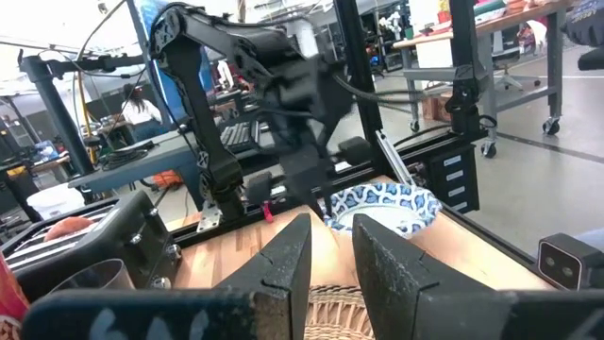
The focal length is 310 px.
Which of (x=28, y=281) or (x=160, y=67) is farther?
(x=160, y=67)

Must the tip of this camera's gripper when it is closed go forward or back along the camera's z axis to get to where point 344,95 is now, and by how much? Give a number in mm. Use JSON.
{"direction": "forward", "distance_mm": 268}

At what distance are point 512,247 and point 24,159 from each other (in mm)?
4829

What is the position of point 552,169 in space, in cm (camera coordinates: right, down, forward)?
(172.9, -2.4, 210.9)

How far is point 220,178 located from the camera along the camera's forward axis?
637mm

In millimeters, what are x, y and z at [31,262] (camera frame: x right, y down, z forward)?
(-370, 121, 410)

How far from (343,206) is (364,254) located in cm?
45.9

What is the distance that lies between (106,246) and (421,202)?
18.40 inches

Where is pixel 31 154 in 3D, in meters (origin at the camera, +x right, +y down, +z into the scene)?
(-3.348, -0.228, 3.707)

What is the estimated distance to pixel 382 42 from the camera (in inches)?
199.16

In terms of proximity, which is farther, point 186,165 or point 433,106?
point 433,106

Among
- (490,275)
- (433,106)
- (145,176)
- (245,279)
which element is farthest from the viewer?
(433,106)

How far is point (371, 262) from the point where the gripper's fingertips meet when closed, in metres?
0.029

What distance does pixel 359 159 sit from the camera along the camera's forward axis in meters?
0.424

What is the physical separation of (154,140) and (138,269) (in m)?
1.023

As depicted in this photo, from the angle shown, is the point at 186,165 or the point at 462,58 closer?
the point at 462,58

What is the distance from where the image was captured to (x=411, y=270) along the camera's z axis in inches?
2.57

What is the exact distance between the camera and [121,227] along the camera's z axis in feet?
1.476

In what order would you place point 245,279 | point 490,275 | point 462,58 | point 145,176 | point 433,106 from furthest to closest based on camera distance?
point 433,106
point 145,176
point 462,58
point 490,275
point 245,279

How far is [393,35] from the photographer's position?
4895 millimetres

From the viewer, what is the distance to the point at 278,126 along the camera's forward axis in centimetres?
40.3

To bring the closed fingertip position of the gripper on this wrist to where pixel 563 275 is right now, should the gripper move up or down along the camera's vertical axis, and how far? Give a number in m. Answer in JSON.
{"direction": "down", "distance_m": 0.085}

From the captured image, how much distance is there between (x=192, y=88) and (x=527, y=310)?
61.8cm

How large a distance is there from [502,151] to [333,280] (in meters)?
2.688

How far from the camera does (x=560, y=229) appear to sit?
1589mm

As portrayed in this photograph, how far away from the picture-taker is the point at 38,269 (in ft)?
1.216

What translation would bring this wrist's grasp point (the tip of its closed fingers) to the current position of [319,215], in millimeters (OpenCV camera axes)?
(12, 45, 351)
